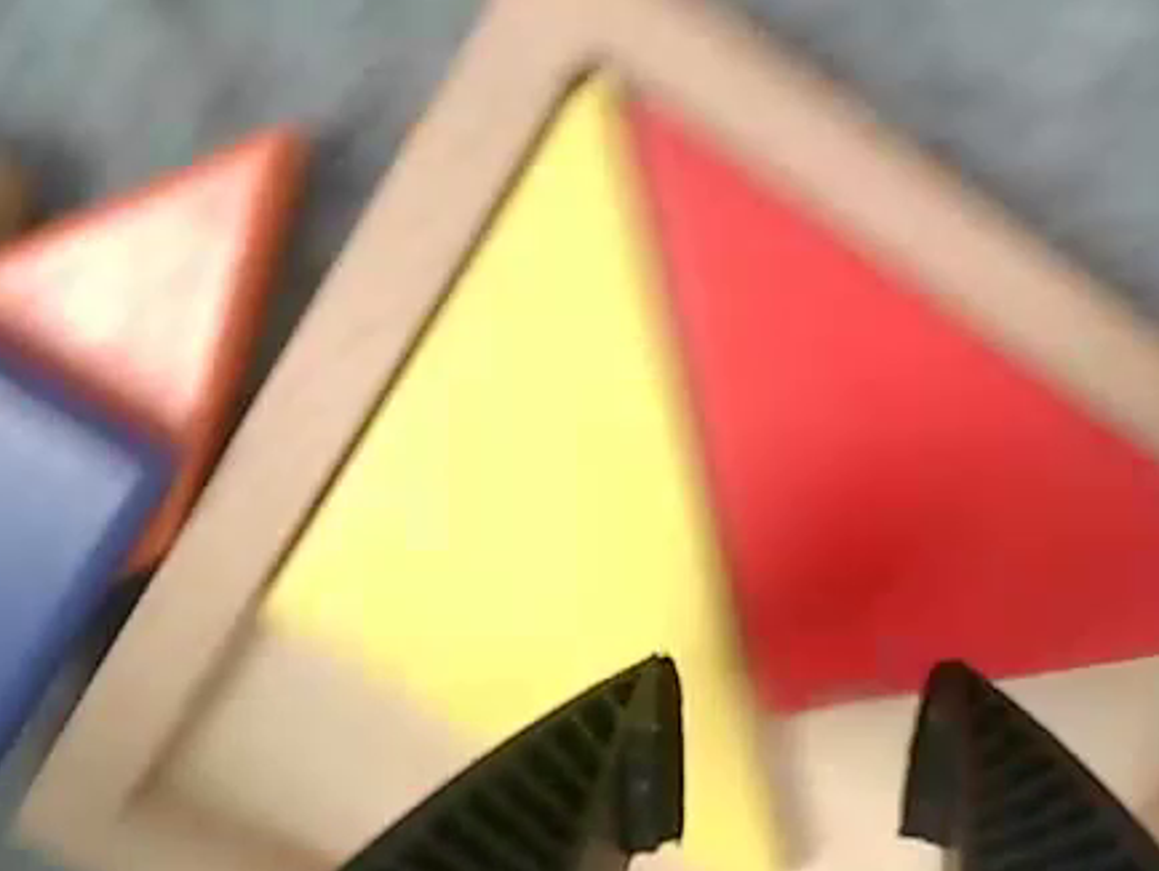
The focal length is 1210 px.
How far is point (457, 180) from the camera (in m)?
0.131
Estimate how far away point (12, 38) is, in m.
0.137
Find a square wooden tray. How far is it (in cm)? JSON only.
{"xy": [222, 762], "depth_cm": 15.5}
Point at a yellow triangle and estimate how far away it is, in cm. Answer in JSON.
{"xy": [508, 546], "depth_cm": 14.3}
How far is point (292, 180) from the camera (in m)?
0.136
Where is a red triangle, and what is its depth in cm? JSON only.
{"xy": [922, 506], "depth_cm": 14.3}
